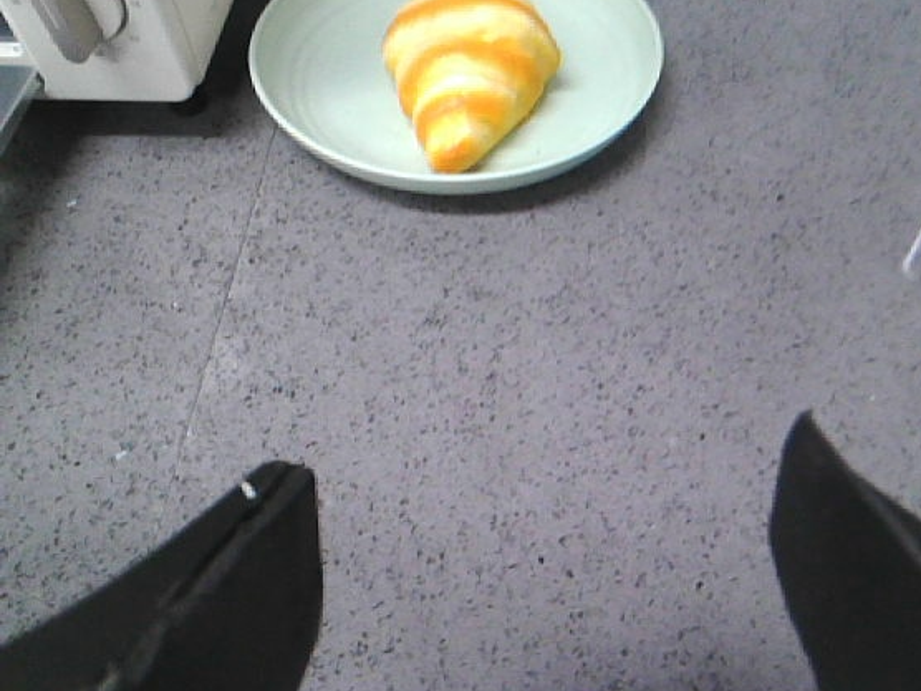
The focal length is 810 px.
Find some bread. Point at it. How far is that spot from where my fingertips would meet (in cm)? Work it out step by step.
Where the fingertips would meet: pixel (546, 514), depth ≈ 11.7 cm
Bread: pixel (469, 48), depth ≈ 36.2 cm
Forward = object depth − fingertip depth = 36.2 − 11.7 = 24.5 cm
Right of the fingertips ≈ -2.8 cm
Down from the fingertips ≈ -13.9 cm
Total distance = √(forward² + right² + down²) = √(24.5² + (-2.8)² + (-13.9)²) = 28.3 cm
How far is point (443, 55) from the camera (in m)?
0.362
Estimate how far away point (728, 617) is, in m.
0.258
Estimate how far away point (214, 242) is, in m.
0.349
